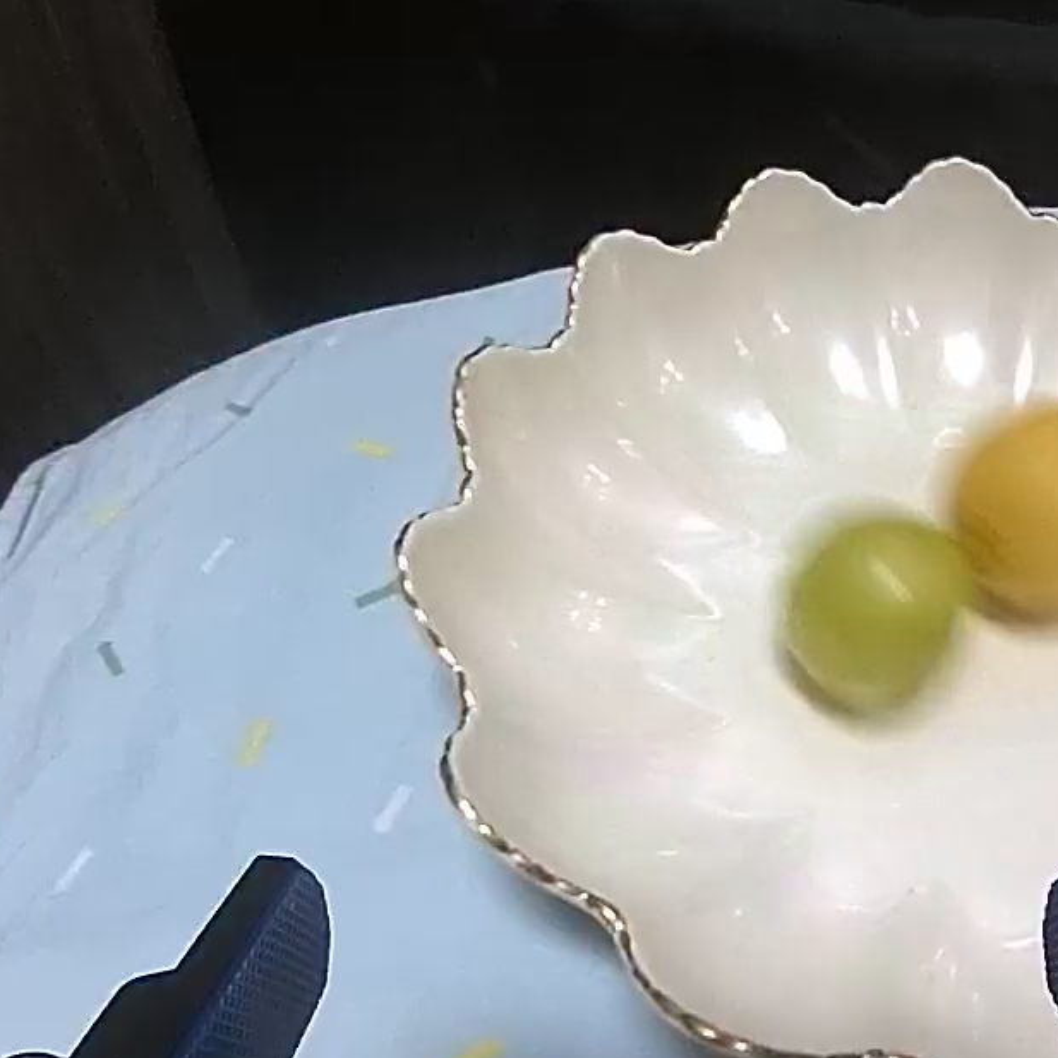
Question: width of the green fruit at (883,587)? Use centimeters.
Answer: 4 centimeters

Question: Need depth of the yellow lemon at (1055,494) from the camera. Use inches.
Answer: 10 inches

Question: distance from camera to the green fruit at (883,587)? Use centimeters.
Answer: 25 centimeters

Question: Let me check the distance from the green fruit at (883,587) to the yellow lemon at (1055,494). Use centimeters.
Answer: 5 centimeters

